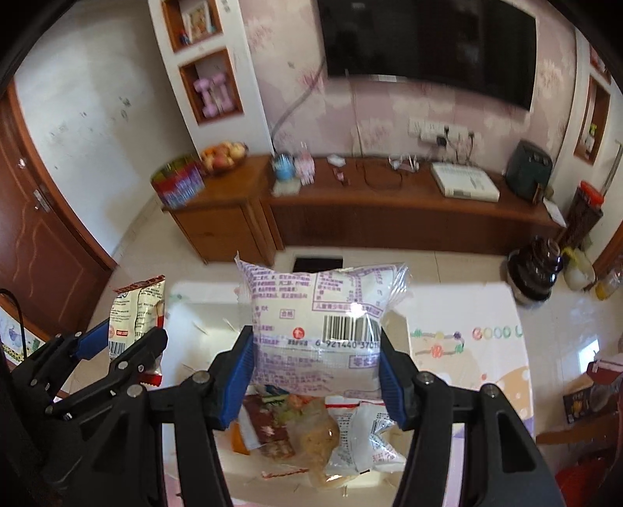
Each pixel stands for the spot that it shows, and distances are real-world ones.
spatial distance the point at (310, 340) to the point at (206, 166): 116.3 centimeters
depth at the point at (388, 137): 107.0 centimeters
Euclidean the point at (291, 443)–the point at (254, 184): 95.2 centimeters
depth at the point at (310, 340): 8.7 centimeters
